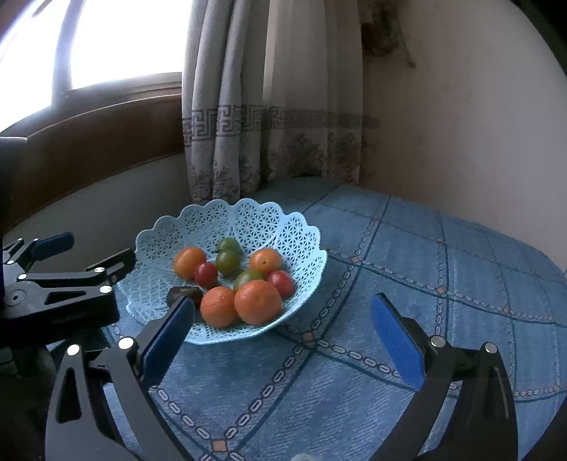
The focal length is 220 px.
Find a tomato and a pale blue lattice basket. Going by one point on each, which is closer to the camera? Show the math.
Tomato: pixel (205, 272), depth ≈ 22.1 cm
Pale blue lattice basket: pixel (258, 226), depth ≈ 29.5 cm
Depths: 22.1 < 29.5
Closer to the camera: tomato
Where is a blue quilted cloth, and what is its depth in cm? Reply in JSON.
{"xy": [318, 386], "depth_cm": 14.3}
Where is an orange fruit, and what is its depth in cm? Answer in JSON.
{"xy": [257, 300], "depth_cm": 16.7}
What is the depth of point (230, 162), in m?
0.32
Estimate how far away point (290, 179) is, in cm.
50.3
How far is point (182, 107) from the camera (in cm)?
27.8
